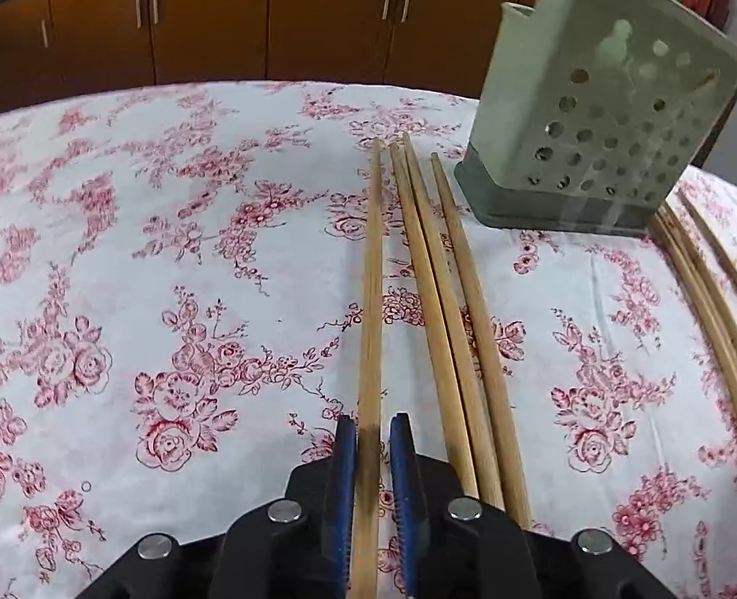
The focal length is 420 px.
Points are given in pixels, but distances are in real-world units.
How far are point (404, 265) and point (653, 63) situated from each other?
0.15m

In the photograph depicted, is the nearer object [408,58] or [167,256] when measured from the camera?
[167,256]

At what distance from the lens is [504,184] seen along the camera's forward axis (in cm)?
19.3

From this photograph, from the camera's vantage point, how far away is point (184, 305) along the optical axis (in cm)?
15.2

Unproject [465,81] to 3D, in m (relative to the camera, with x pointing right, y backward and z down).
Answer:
(0.320, -1.259, -0.733)

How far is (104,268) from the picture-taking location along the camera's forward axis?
15.9 cm

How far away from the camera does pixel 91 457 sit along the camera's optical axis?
108 millimetres

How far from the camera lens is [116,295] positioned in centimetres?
15.1

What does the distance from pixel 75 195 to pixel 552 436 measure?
0.26 meters

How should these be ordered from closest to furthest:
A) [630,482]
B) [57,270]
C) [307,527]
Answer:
[307,527] < [630,482] < [57,270]

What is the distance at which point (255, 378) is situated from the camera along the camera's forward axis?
137 millimetres

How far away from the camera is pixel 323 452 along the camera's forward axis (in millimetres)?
124

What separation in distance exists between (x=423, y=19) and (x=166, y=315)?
1.30 meters

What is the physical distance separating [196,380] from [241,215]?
8.7 cm

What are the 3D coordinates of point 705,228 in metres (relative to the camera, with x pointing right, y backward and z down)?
(0.278, -0.265, -0.063)

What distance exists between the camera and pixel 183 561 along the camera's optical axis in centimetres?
6.2

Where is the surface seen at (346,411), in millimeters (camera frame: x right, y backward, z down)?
(-7, -134, 36)

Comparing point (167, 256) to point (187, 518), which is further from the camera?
point (167, 256)

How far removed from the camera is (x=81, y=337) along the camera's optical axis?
0.14m

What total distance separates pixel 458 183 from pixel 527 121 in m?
0.07

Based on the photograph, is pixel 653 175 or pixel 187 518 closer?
pixel 187 518

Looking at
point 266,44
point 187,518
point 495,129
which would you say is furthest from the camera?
point 266,44

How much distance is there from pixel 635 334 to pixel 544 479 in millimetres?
95
